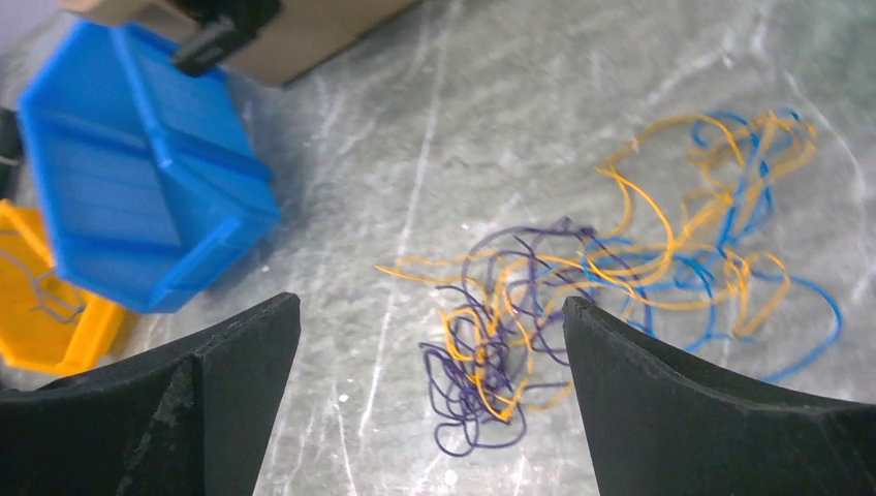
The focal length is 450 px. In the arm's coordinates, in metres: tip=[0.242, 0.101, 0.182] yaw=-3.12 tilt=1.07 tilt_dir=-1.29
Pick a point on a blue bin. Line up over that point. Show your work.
Blue bin: at (159, 206)
Where the gripper would land: (550, 306)
Offset right in the picture ≈ -0.407 m
Offset up in the picture ≈ 0.107 m
Picture right, in the arm's axes = (cos(yaw), sin(yaw)) = (cos(-3.12), sin(-3.12)) = (-1.000, -0.022)
Picture up, in the arm's axes = (-sin(yaw), cos(yaw)) = (0.022, -1.000)
Move = offset right × picture right + offset up × picture up = -0.407 × (-1.000, -0.022) + 0.107 × (0.022, -1.000) = (0.409, -0.098) m
Goal = tip + move = (0.242, 0.101) + (0.409, -0.098) = (0.651, 0.003) m
Distance to move = √(0.409² + (-0.098)²) = 0.421 m
Lined up before moving (within 0.02 m)? 0.421 ≥ 0.02, so no
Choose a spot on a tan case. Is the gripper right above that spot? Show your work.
Tan case: at (317, 26)
Where the gripper would land: (550, 306)
Offset right in the picture ≈ -0.167 m
Offset up in the picture ≈ 0.225 m
Picture right, in the arm's axes = (cos(yaw), sin(yaw)) = (cos(-3.12), sin(-3.12)) = (-1.000, -0.022)
Picture up, in the arm's axes = (-sin(yaw), cos(yaw)) = (0.022, -1.000)
Move = offset right × picture right + offset up × picture up = -0.167 × (-1.000, -0.022) + 0.225 × (0.022, -1.000) = (0.172, -0.221) m
Goal = tip + move = (0.242, 0.101) + (0.172, -0.221) = (0.414, -0.120) m
Distance to move = √(0.172² + (-0.221)²) = 0.280 m
Lined up (within 0.02 m)? 0.280 ≥ 0.02, so no
